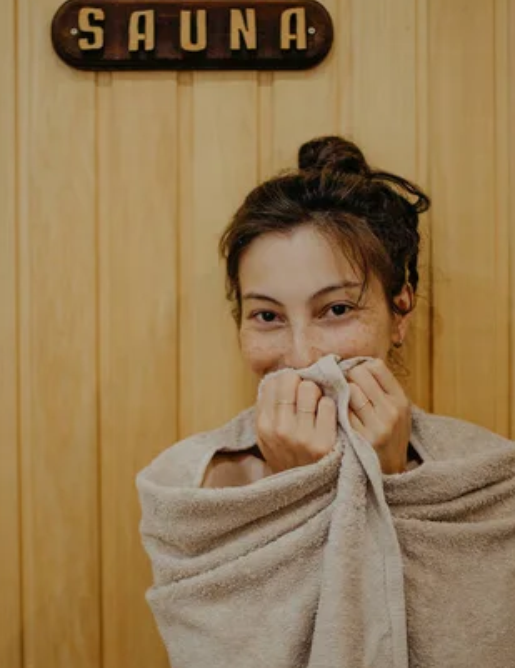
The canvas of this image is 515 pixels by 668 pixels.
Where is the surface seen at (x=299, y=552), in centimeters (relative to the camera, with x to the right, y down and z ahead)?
(4, 23, 68)

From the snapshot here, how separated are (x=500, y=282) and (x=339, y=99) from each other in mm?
348

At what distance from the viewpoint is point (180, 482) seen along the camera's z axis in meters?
0.76

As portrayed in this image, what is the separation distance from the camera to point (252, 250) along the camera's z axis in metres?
0.79

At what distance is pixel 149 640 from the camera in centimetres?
92

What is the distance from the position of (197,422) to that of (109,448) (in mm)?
131

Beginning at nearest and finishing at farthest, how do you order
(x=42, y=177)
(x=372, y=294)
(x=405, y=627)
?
(x=405, y=627), (x=372, y=294), (x=42, y=177)

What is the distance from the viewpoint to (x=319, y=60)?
3.01 ft

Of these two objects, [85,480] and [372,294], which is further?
[85,480]

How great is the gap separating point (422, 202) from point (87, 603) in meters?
0.72

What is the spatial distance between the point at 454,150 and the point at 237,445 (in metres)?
0.52

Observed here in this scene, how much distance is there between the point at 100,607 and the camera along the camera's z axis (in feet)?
3.04

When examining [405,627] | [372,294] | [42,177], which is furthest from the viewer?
[42,177]

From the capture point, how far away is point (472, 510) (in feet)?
2.44

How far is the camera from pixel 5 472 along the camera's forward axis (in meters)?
0.93

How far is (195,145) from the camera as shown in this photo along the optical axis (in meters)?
0.93

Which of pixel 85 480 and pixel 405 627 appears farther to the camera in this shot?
pixel 85 480

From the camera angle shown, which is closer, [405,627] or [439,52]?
[405,627]

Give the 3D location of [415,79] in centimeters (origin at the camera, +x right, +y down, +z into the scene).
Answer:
(22, -36, 93)

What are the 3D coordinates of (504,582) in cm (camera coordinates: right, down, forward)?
(27, 27, 73)

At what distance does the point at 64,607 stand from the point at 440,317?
0.67 metres

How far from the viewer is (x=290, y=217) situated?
0.78 meters

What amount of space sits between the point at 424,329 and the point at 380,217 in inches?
8.4
